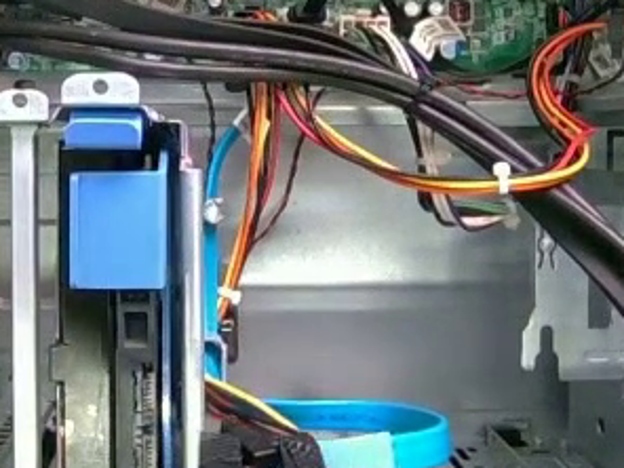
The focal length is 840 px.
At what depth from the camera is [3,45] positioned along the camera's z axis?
0.256m

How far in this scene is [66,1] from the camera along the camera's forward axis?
0.242 m

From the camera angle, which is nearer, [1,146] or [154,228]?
[154,228]

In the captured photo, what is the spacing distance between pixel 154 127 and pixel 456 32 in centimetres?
16.0

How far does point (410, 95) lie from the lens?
0.876ft

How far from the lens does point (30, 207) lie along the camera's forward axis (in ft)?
0.601

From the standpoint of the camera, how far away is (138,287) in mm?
185

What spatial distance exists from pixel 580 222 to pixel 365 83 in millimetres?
75

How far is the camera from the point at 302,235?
13.64 inches

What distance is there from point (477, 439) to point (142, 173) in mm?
230

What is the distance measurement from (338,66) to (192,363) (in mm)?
109

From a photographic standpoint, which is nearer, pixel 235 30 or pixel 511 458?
pixel 235 30

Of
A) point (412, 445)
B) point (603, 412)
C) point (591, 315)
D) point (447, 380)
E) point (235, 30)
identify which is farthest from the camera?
point (447, 380)

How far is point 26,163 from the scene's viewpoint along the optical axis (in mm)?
182

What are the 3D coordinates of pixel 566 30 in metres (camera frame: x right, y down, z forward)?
(0.090, -0.073, 0.304)

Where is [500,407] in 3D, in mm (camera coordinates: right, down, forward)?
(77, 71, 365)

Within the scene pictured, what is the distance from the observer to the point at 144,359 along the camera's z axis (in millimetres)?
191
